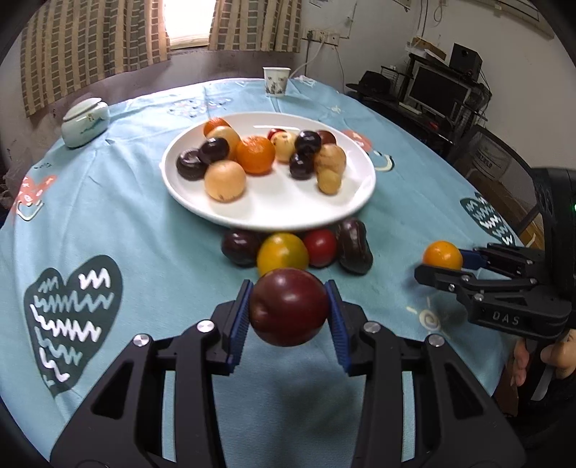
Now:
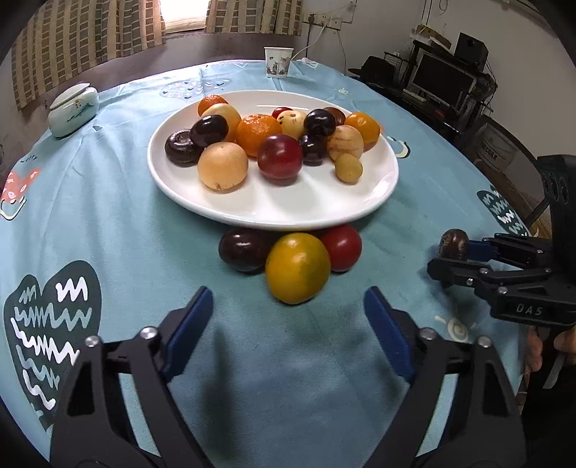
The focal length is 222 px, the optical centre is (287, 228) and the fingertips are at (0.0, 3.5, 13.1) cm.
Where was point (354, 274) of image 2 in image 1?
[332, 269]
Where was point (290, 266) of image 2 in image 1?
[274, 257]
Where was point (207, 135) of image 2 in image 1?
[211, 154]
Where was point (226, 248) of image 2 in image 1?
[226, 245]
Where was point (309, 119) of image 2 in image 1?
[299, 140]
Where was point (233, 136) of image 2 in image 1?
[233, 155]
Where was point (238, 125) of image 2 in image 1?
[238, 146]
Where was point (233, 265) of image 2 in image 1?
[232, 258]
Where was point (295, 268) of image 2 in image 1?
[278, 259]
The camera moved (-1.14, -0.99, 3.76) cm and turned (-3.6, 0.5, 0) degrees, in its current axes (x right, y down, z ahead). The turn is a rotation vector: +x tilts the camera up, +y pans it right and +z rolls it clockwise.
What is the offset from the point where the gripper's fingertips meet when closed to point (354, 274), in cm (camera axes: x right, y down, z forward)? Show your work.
In image 1: (332, 269)
Lens distortion: too large to triangulate
Estimated depth ≈ 15.3 cm
Right of the camera ≈ 4.8 cm
Down from the camera ≈ 3.3 cm
Offset = (right, down, depth) − fingertips = (4.8, 3.3, 15.3) − (0.0, 3.5, 13.1) = (4.8, -0.2, 2.2) cm
Would closing now pinch that exact spot? no
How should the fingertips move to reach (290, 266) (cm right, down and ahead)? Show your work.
In image 1: (274, 257)
Lens distortion: small
With the camera's turn undone = (274, 257) rotated by (3.6, -0.5, 0) degrees = (272, 243)
Shift in y = 243 − 266 = -23 px
Pixels from centre = 243 − 228 = 15 px
Depth = (focal length × move down − pixels from centre × move ahead) ÷ shift = (222 × (-0.99) − 15 × 3.76) ÷ (-23) = (-219.78 − 56.4) ÷ (-23) = -276.18 ÷ (-23) = 12.0 cm
Right of the camera = (x − centre x) × depth ÷ focal length = (290 − 287) × 12.0 ÷ 222 = 0.2 cm
Down from the camera = (y − centre y) × depth ÷ focal length = (266 − 228) × 12.0 ÷ 222 = 2.1 cm
Offset = (right, down, depth) − fingertips = (0.2, 2.1, 12.0) − (0.0, 3.5, 13.1) = (0.2, -1.4, -1.1) cm
Would closing now pinch that exact spot? maybe
